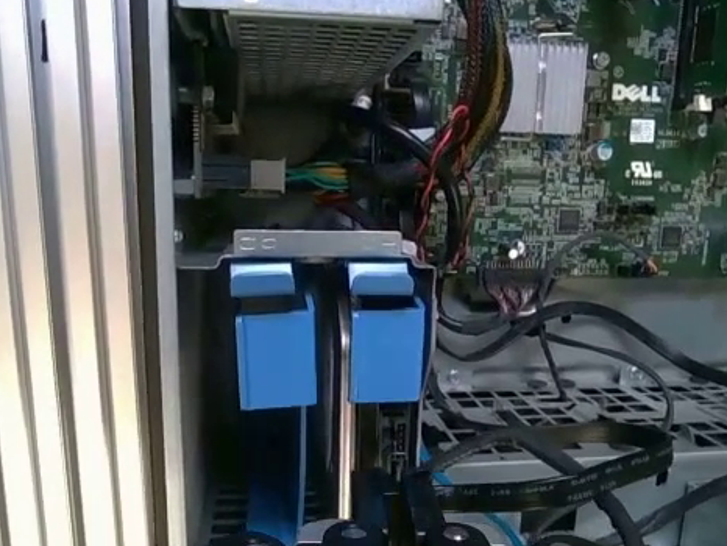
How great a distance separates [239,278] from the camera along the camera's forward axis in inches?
6.07

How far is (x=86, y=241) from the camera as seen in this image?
0.30 meters

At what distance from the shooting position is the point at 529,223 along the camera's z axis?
314 millimetres

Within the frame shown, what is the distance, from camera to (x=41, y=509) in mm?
310

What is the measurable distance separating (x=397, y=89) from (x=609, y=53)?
11.0cm

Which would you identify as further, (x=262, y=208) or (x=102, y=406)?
(x=102, y=406)

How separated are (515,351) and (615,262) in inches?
2.71

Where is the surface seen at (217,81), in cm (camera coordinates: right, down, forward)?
(-4.2, -5.5, 17.9)

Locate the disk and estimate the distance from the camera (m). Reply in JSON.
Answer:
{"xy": [345, 407], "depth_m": 0.174}

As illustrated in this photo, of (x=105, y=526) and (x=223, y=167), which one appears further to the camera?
(x=105, y=526)

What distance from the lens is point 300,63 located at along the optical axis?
0.655 feet

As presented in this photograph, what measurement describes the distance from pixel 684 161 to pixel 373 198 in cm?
17.9

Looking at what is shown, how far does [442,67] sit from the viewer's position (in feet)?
0.97

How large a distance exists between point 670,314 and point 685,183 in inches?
2.90

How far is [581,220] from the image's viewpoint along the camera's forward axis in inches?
12.55

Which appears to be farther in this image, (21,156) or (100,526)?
(100,526)

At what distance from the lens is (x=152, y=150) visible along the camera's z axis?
0.14 m

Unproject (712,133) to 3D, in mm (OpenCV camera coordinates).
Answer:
(179, -71, 325)
